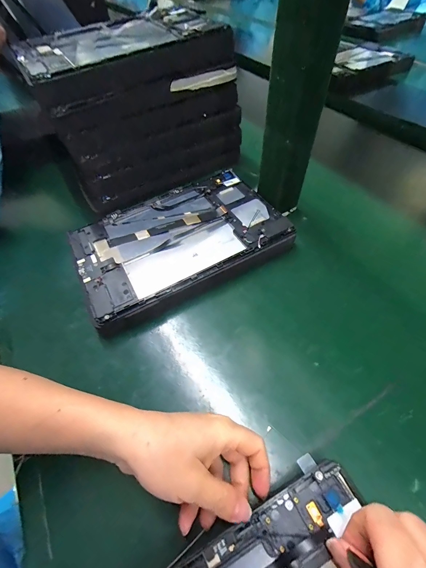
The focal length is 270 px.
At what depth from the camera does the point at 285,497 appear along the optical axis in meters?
0.176

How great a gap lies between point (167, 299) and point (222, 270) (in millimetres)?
67

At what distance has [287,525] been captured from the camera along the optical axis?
16.8 cm

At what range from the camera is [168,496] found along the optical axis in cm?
15.5

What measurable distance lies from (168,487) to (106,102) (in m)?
0.370

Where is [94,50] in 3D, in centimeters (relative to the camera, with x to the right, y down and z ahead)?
(-14.6, -28.7, 33.5)

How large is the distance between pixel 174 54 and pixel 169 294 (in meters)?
0.289

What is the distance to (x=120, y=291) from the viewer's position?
0.277 metres

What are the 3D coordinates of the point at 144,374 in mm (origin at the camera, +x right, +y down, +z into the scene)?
(-65, 85, 256)

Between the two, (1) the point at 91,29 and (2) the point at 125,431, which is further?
(1) the point at 91,29

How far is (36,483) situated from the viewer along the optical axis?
0.211 m

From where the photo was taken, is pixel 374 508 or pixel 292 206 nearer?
pixel 374 508

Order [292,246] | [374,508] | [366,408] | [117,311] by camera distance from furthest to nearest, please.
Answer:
[292,246]
[117,311]
[366,408]
[374,508]

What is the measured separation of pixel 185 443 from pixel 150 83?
0.379 m

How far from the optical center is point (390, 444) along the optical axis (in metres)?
0.211

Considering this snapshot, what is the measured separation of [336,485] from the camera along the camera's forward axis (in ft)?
0.581

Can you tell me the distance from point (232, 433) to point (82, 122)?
0.352m

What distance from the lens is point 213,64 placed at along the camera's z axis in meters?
0.349

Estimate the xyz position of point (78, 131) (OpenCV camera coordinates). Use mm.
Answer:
(-157, -178, 317)

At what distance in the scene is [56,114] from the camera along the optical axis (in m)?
0.291

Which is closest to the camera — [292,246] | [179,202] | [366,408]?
[366,408]

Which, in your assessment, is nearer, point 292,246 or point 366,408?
point 366,408

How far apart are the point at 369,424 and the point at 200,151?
0.403 m
